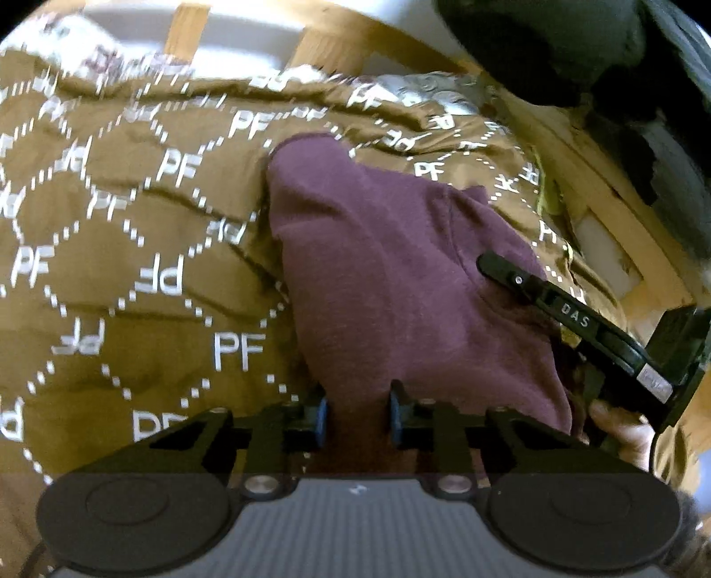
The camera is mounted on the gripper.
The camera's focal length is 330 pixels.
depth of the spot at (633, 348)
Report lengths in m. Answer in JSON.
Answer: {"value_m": 0.148}
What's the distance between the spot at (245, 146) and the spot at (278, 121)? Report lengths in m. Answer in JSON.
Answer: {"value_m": 0.043}
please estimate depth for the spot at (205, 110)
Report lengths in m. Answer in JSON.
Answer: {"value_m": 0.226}
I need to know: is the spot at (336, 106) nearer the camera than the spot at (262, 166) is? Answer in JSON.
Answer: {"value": false}
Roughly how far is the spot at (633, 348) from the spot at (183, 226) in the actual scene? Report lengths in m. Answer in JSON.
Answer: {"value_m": 0.308}
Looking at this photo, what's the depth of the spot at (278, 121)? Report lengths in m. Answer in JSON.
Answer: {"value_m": 0.252}
